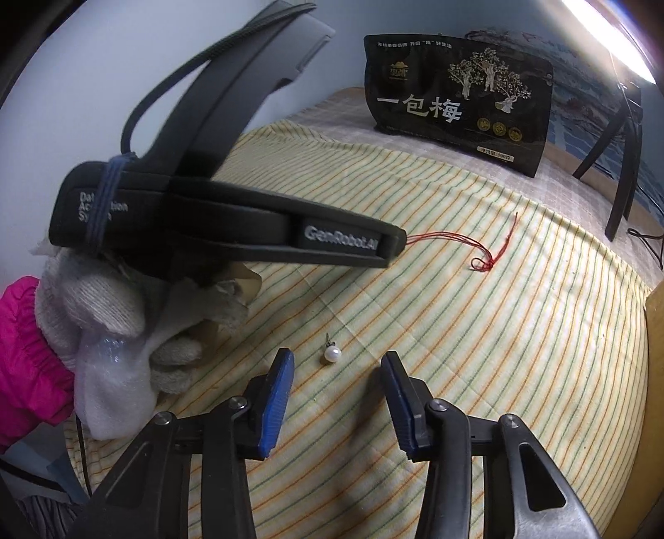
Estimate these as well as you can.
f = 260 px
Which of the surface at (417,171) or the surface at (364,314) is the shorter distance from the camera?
The surface at (364,314).
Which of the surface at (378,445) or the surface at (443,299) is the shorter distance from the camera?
The surface at (378,445).
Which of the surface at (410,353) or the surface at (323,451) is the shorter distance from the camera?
The surface at (323,451).
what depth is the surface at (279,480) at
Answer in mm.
~100mm.
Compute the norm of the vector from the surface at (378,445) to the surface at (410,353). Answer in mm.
~51mm.
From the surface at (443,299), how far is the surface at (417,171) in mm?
~146mm.
